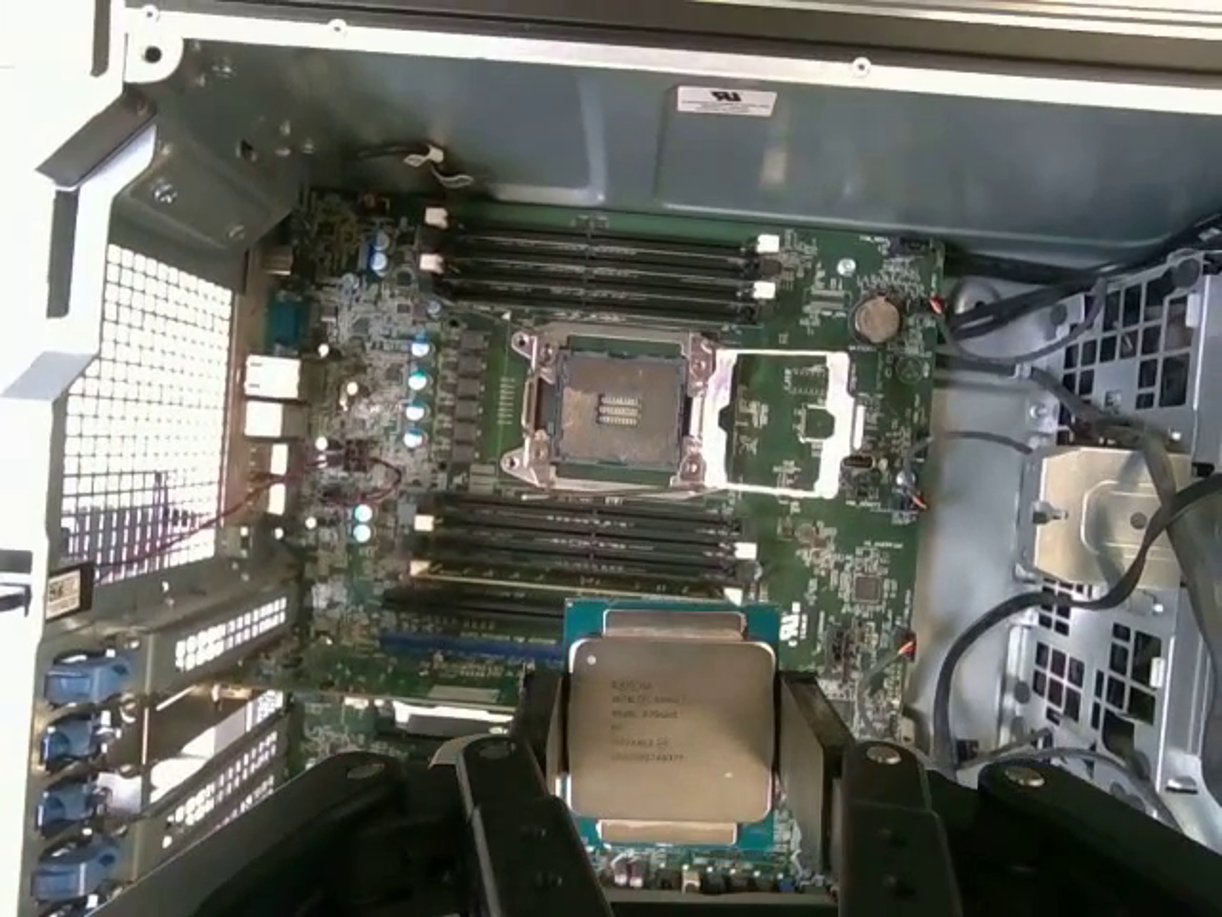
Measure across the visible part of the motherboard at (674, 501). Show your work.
True size ≈ 28.9 cm
Edge pixels: (284, 474), (914, 519)
Size in the image = √((914 - 284)² + (519 - 474)²) = 632 px
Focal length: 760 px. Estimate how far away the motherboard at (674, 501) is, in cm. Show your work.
Depth = focal length · true size / size in the image = 760 · 28.9 / 632 = 34.8 cm
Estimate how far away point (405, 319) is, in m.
0.348
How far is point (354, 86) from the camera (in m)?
0.231
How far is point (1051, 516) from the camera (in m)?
0.266
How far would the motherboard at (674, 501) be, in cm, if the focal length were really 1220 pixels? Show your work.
Depth = focal length · true size / size in the image = 1220 · 28.9 / 632 = 55.8 cm
